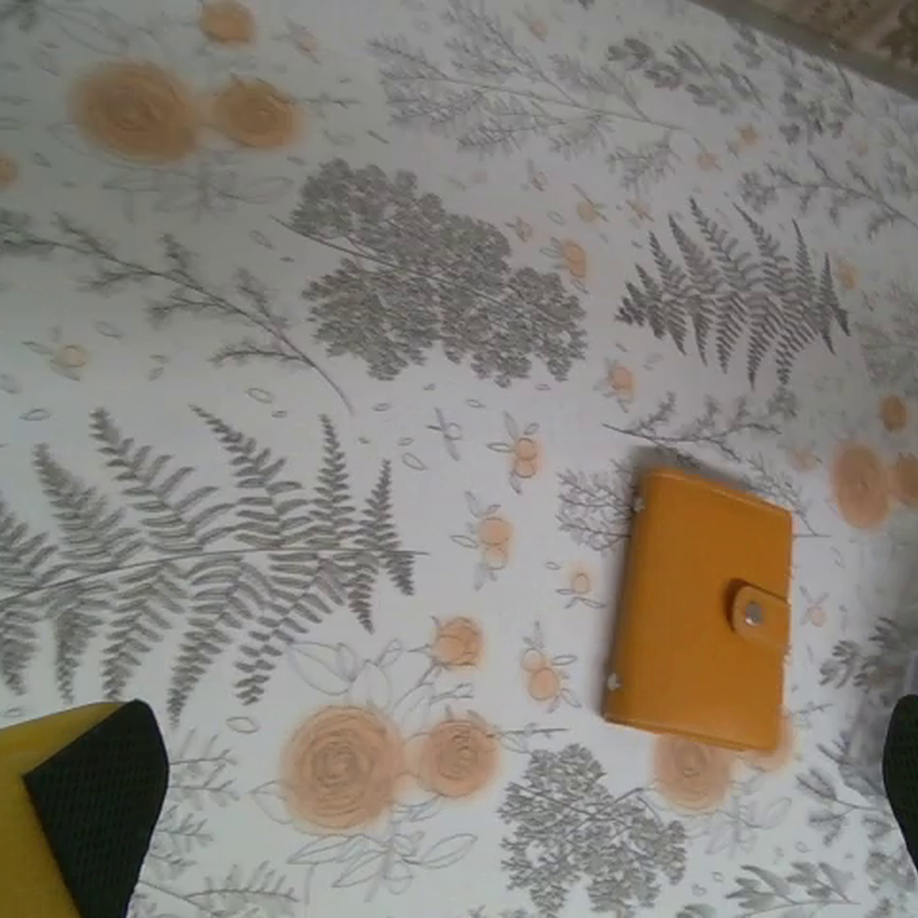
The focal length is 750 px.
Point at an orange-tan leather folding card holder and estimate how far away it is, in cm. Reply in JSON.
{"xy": [702, 626], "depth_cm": 29.7}
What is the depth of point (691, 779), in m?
0.305
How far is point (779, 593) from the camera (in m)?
0.317
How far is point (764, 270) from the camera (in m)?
0.390
